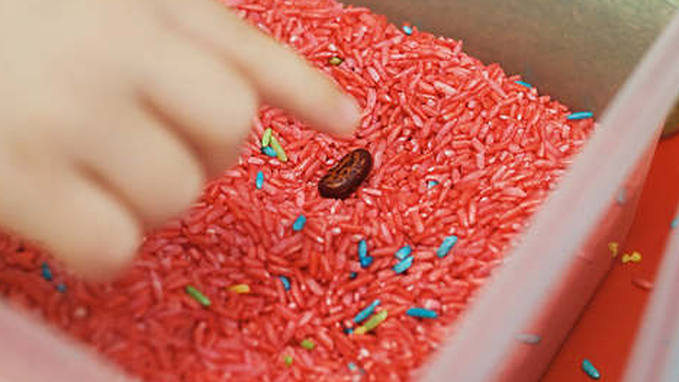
Can you tell me which is farther away, the surface at (507, 25) or the sensory bin @ (302, 256)?
=> the surface at (507, 25)
If you stretched a string from the surface at (483, 132) straight to the surface at (254, 234), how long would it be, in centimetres? No need to be exact.
=> about 7 cm
The surface at (483, 132) closer than 20 cm to the lens?
=> no
